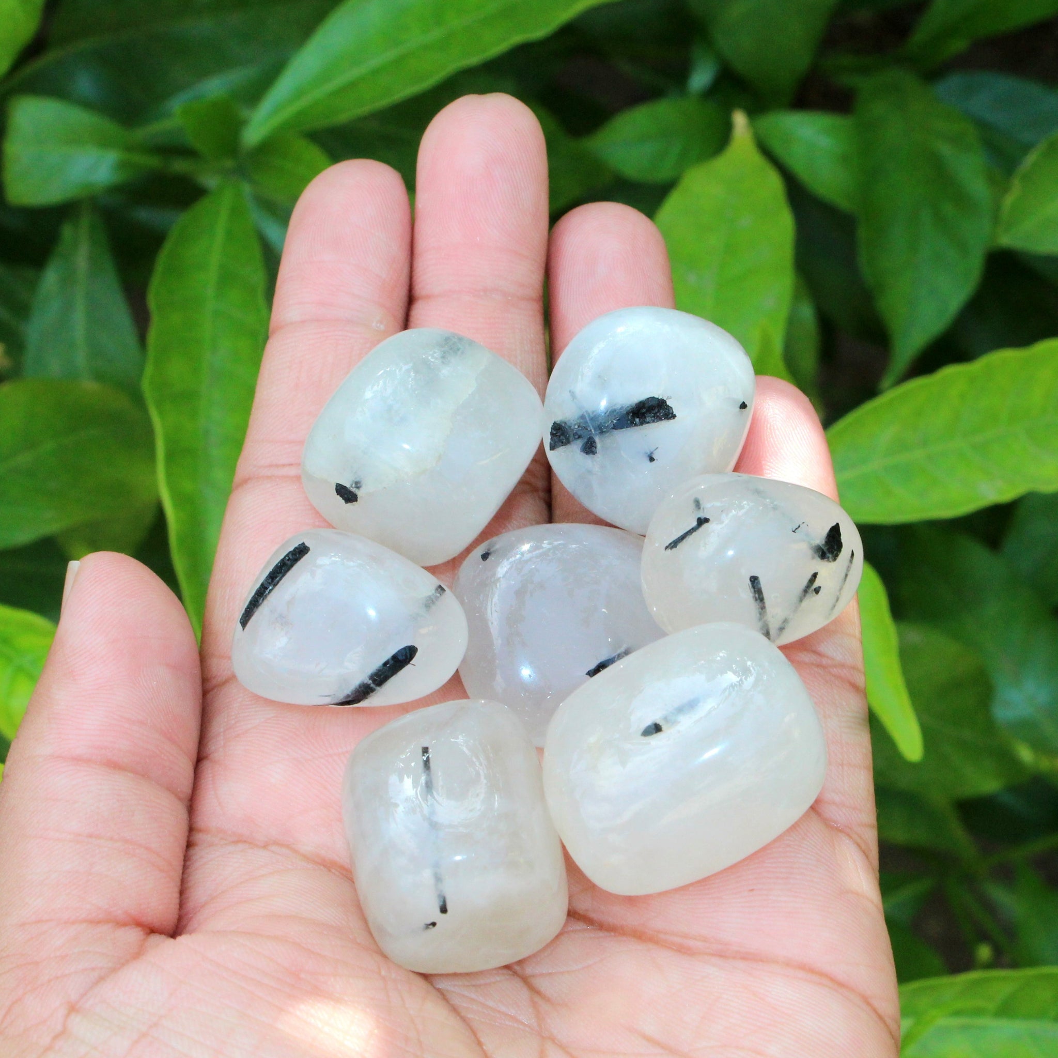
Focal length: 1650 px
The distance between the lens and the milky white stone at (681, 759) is 20 cm.
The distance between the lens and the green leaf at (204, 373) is 25 cm.
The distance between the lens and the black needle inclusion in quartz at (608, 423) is 23 cm.
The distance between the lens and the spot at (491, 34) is 25 cm.
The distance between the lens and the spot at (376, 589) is 21 cm.
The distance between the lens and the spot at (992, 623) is 30 cm.
